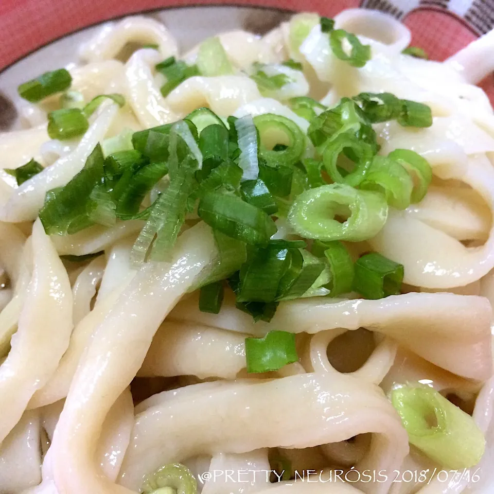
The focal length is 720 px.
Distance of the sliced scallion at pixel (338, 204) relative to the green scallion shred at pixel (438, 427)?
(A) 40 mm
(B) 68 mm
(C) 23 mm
A
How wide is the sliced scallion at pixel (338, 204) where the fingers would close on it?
9 mm.
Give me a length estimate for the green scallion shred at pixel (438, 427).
18 mm.
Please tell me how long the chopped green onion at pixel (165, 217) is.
18 mm.
